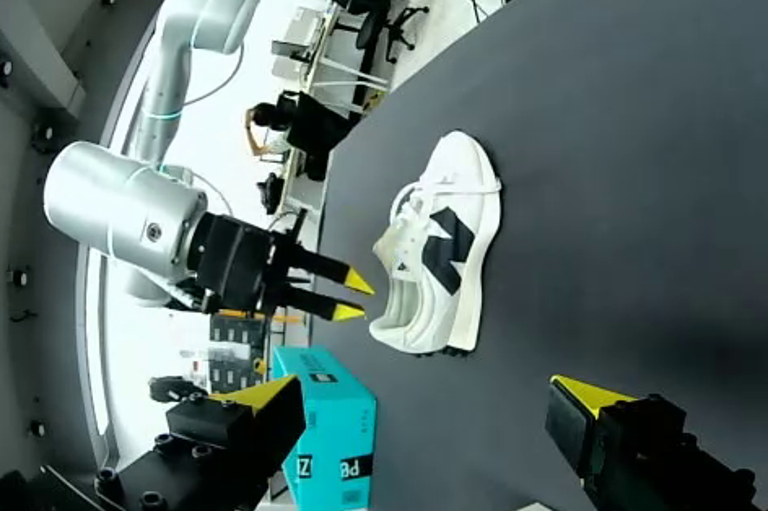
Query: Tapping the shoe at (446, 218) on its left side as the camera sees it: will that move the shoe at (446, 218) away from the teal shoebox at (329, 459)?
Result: yes
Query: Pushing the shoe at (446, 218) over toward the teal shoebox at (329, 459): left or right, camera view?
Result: left
